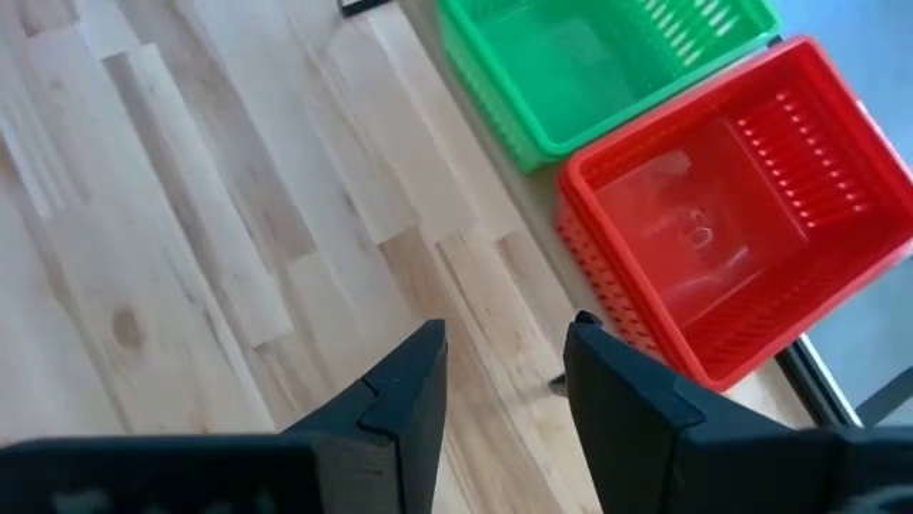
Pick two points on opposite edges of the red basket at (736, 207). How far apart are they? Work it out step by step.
Physical size ≈ 15.7 cm
Edges: (603, 305), (866, 116)
Apparent size = √((866 − 603)² + (305 − 116)²) = 324 px
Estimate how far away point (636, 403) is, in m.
0.070
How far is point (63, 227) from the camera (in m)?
0.360
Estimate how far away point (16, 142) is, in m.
0.367
